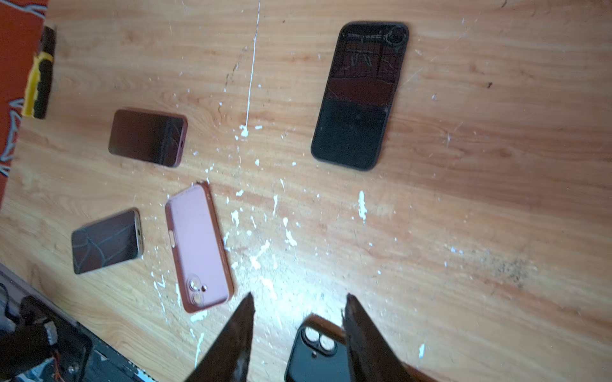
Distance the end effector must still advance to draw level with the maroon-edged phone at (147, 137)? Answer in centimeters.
approx. 26.4 cm
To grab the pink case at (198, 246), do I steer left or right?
left
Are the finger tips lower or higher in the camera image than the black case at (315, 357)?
higher
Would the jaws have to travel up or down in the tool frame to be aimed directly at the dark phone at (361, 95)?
up
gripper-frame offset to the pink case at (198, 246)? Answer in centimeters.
left by 13.3 cm; down by 11.3 cm; forward by 16.4 cm
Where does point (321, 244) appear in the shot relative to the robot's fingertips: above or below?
above
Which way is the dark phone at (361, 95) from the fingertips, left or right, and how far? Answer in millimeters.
right by 71 mm
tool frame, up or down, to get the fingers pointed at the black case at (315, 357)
down
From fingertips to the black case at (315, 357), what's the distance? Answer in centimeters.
approx. 18.6 cm
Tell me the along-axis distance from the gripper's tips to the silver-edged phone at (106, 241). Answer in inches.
approx. 8.1 in
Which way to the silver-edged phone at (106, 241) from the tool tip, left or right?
left
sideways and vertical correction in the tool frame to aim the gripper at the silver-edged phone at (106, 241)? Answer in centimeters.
left by 30.2 cm; down by 14.0 cm
